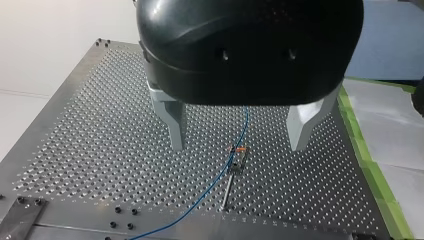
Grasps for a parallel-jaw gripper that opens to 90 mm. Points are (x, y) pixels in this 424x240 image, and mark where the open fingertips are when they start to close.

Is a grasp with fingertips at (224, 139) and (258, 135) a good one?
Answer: No

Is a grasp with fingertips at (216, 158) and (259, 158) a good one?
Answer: Yes

